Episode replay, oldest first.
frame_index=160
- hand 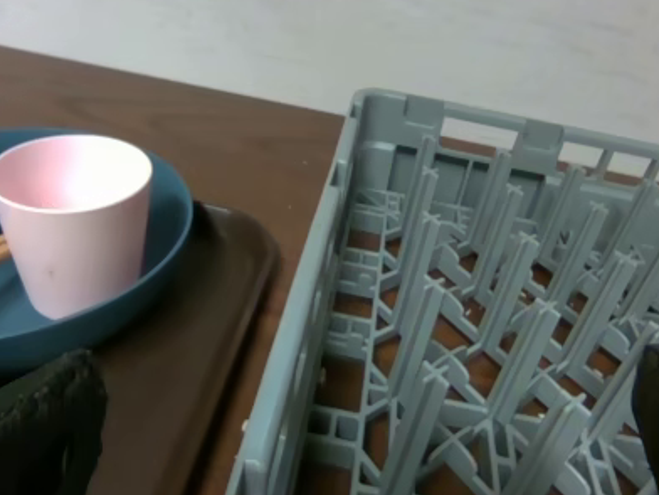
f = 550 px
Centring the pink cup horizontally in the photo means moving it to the right.
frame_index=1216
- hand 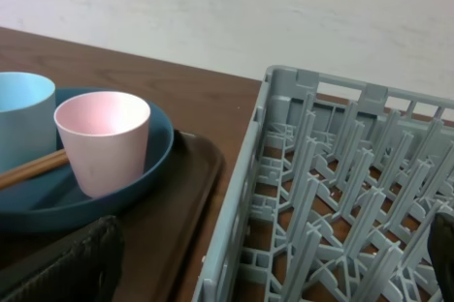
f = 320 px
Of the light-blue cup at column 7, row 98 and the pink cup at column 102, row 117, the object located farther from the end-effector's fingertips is the light-blue cup.
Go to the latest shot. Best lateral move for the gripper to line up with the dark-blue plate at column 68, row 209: left.
